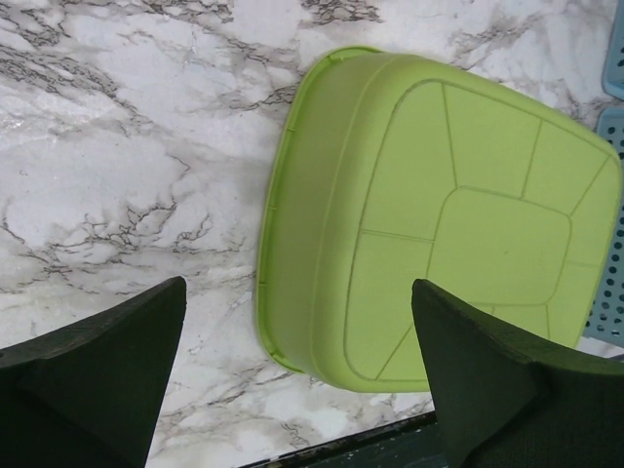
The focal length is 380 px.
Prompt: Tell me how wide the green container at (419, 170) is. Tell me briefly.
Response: Maybe 0.230 m.

